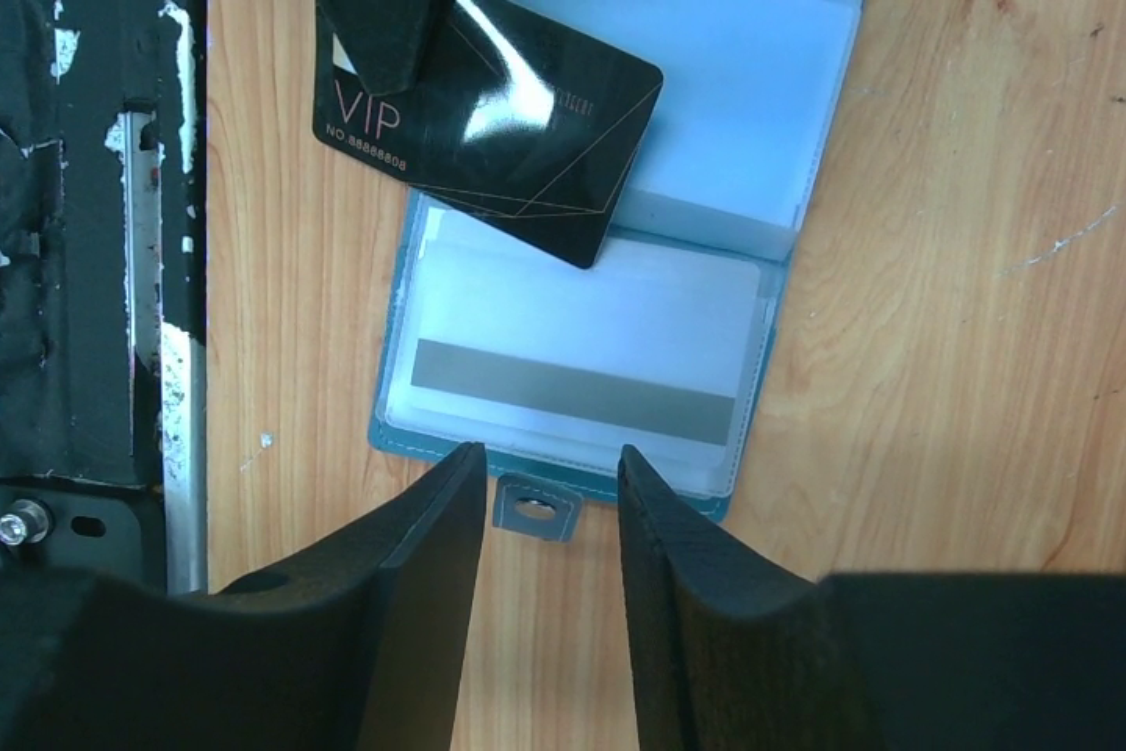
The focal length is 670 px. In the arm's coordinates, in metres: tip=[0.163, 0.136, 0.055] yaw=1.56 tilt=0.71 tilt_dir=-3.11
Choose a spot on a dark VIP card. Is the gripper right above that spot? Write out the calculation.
Dark VIP card: at (512, 133)
Where the gripper would land: (555, 428)
Error right in the image ~ -0.009 m
Error up in the image ~ 0.073 m
Image right, in the arm's axes = (cos(yaw), sin(yaw)) = (cos(1.56), sin(1.56)) = (0.011, 1.000)
Image up, in the arm's axes = (-sin(yaw), cos(yaw)) = (-1.000, 0.011)
Move = error right * image right + error up * image up = -0.009 * (0.011, 1.000) + 0.073 * (-1.000, 0.011) = (-0.073, -0.008) m
Target = tip + move = (0.163, 0.136) + (-0.073, -0.008) = (0.090, 0.128) m
Distance to move = sqrt((-0.073)**2 + (-0.008)**2) = 0.073 m
Lined up (within 0.02 m)? 0.073 >= 0.02, so no
